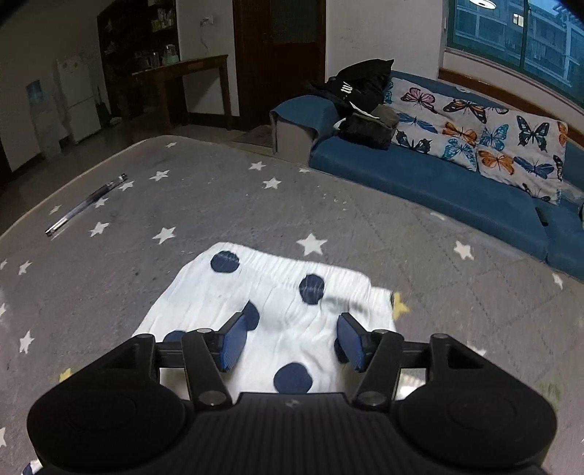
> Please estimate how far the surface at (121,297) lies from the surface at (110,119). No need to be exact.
~460 cm.
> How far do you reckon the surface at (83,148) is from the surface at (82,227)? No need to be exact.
~385 cm.
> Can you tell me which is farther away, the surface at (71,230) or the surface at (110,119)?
The surface at (110,119).
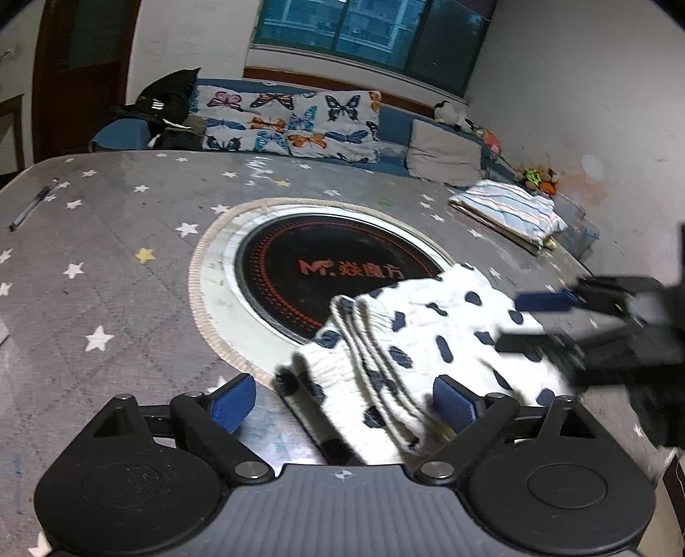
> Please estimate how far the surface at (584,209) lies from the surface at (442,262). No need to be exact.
~196 cm.
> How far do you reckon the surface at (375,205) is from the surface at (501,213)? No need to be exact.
~27 cm.
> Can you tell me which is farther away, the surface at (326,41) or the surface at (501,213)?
The surface at (326,41).
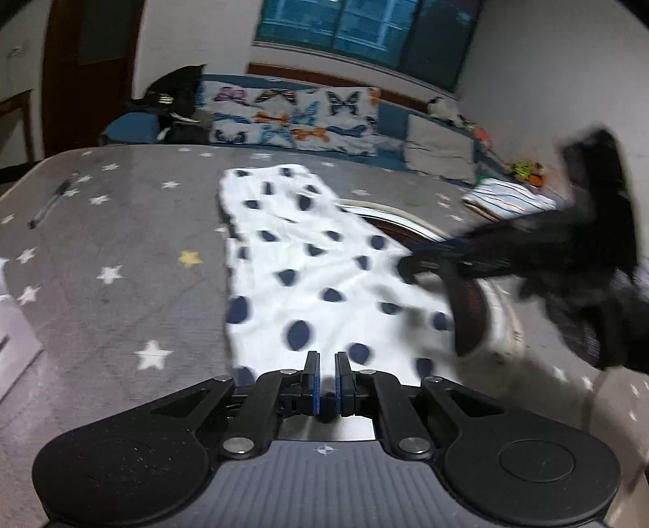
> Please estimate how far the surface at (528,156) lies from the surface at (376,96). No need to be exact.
~128 cm.
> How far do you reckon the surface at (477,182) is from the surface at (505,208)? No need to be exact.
~173 cm.
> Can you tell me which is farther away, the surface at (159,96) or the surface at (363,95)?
The surface at (363,95).
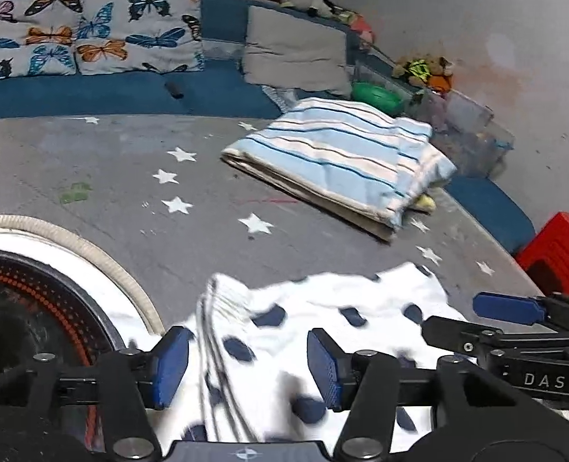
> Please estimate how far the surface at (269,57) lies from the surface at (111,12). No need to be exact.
~80 cm.
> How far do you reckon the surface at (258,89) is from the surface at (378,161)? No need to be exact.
~141 cm.
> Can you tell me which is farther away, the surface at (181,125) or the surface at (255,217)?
The surface at (181,125).
